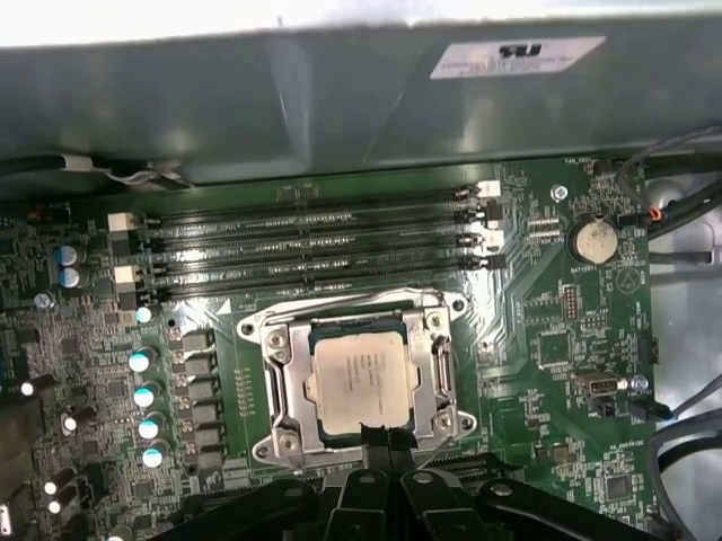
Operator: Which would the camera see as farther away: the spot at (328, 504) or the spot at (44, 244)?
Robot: The spot at (44, 244)
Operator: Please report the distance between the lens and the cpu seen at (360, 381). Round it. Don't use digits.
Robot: Twenty centimetres
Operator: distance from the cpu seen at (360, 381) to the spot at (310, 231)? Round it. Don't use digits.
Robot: Seven centimetres
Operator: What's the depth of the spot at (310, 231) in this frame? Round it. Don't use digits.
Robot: Twenty centimetres
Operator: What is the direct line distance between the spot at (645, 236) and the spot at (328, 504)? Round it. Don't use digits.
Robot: Twenty centimetres
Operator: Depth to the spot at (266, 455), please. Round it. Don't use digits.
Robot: Twenty centimetres
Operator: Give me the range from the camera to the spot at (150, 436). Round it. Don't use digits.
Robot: Nineteen centimetres
